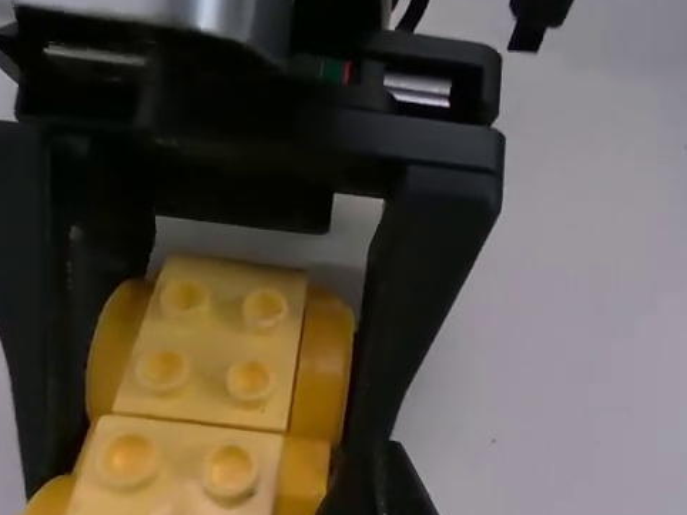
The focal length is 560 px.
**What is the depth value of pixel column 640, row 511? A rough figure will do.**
5 inches

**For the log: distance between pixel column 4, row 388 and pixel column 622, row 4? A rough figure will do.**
15 inches

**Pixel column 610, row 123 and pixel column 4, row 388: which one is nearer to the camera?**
pixel column 4, row 388

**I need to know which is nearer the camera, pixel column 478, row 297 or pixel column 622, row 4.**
pixel column 478, row 297

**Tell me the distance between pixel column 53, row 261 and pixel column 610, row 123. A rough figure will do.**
10 inches

